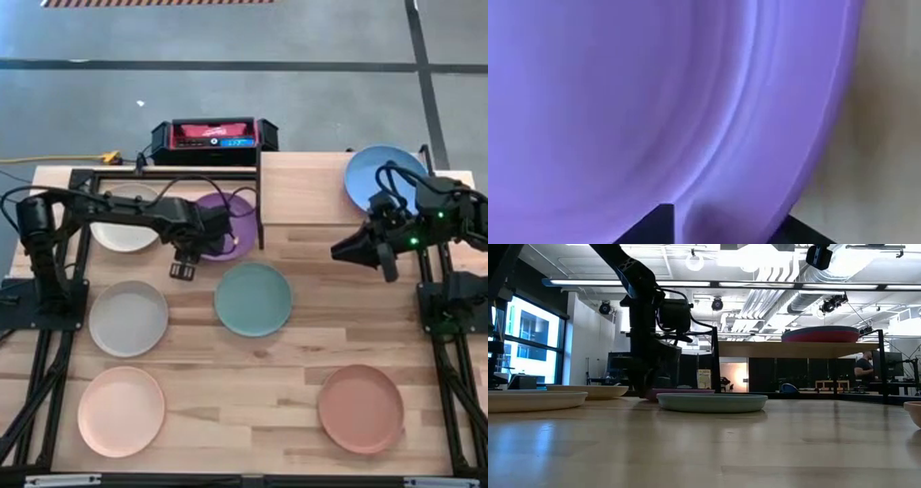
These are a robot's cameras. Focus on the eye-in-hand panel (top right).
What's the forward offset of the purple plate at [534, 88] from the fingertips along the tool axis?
1.5 cm
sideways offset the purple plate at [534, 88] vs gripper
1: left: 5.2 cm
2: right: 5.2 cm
1
